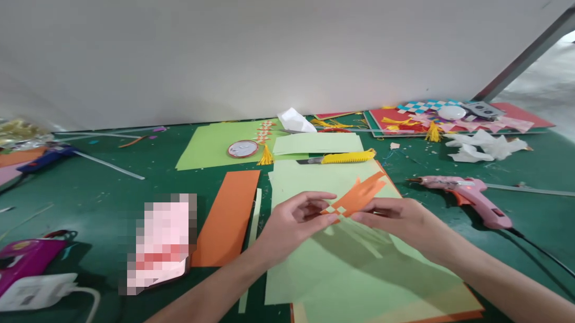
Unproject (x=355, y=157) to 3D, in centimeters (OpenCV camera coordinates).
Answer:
(14.7, -1.3, 33.8)

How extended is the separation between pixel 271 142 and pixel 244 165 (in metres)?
0.106

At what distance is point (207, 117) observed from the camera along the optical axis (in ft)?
1.829

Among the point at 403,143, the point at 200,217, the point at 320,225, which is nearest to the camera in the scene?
the point at 320,225

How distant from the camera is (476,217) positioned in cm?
22.9

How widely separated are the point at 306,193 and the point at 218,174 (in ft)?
0.752

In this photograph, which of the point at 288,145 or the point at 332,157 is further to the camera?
the point at 288,145

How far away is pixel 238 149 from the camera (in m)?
0.416

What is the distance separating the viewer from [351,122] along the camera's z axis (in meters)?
0.456

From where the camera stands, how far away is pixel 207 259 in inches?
9.57

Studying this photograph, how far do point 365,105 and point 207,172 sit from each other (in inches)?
20.54

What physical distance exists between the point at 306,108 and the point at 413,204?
0.469 m

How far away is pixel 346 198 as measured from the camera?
0.199 m

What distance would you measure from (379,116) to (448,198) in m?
0.316

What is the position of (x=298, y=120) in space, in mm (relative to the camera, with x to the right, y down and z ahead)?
(29, -140, 419)

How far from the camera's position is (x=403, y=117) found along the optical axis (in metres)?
0.417

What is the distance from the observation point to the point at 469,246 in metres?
0.136

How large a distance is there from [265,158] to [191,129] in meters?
0.292

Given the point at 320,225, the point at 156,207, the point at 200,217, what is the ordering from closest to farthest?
the point at 320,225
the point at 200,217
the point at 156,207

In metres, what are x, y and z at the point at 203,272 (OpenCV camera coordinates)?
(-0.113, 0.201, 0.232)

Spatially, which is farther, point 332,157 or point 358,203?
point 332,157

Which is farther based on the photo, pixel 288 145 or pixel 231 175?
pixel 288 145

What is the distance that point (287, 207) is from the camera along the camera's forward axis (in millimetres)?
210
